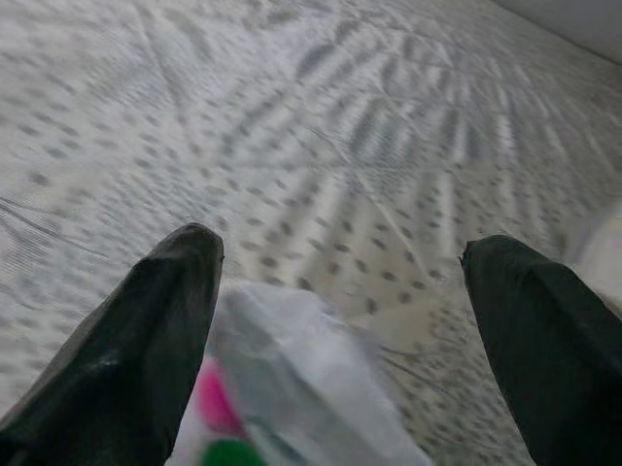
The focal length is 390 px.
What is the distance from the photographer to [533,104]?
0.529 m

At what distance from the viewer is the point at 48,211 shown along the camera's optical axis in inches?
6.21

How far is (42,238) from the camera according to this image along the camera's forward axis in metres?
0.148

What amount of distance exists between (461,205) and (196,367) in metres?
0.235

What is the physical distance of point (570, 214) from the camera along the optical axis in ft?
1.089

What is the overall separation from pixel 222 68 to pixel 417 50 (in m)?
0.310

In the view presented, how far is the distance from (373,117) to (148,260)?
0.275 m

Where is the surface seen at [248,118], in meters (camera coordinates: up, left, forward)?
(0.071, 0.039, 0.253)

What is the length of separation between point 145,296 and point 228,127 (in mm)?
189

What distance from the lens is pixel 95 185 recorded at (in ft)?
0.572

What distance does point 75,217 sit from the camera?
16.0 cm

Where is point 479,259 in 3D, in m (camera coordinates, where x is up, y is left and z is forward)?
(-0.007, -0.041, 0.094)

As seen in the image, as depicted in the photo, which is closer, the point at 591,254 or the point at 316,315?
the point at 316,315

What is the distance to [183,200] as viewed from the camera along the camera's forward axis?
18.7 cm

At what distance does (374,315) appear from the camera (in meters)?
0.181

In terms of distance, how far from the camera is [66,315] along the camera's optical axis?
133 mm

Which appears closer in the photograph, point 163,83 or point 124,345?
point 124,345

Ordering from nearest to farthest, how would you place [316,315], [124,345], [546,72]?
[124,345] < [316,315] < [546,72]

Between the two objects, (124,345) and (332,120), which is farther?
(332,120)

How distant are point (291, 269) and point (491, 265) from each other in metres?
0.106

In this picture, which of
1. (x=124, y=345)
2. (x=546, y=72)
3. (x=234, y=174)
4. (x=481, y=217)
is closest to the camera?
(x=124, y=345)

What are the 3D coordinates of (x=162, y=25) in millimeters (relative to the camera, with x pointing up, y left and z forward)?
(156, 111, 300)

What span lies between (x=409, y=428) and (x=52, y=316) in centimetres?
13.2
